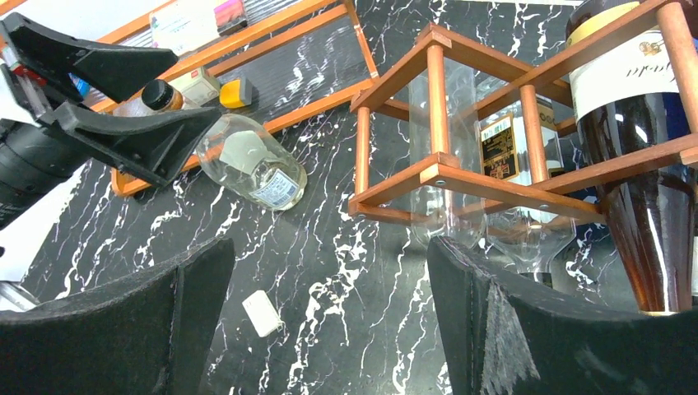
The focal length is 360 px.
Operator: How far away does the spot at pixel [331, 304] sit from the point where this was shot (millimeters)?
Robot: Around 472 mm
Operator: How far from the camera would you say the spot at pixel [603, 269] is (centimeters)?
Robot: Around 39.2 cm
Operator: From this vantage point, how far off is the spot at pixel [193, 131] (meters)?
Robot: Around 0.310 m
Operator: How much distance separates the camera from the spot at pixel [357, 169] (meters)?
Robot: Around 0.344 m
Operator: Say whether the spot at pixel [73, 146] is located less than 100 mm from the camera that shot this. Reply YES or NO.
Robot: NO
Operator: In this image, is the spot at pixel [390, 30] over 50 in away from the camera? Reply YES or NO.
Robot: NO
